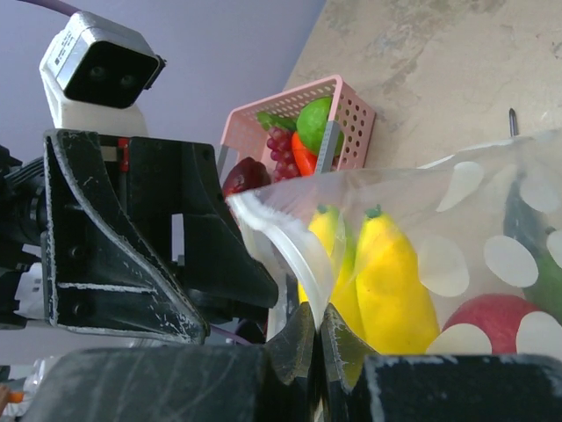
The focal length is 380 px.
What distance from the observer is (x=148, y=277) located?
193 millimetres

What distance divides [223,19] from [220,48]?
0.155 feet

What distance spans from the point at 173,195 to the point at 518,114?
0.330 metres

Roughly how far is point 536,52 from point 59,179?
1.383 ft

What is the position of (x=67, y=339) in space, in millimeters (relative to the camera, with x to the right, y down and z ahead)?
(-397, 241, 752)

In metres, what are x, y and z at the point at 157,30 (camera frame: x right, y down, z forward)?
(-0.198, -0.292, 0.642)

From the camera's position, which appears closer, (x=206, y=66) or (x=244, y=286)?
(x=244, y=286)

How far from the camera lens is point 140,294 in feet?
0.642

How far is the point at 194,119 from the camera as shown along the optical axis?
2.378ft

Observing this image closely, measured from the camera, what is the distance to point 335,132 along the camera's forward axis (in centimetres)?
45.6

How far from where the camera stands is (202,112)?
726 mm

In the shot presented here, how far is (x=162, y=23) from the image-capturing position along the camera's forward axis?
2.103 feet

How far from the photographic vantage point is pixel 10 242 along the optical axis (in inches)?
11.00

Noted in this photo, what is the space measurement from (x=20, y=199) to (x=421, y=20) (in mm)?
496

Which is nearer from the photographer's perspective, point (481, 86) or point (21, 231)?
point (21, 231)

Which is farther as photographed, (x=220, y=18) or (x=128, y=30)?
(x=220, y=18)

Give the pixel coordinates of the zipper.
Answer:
(283, 242)

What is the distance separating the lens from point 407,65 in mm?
497
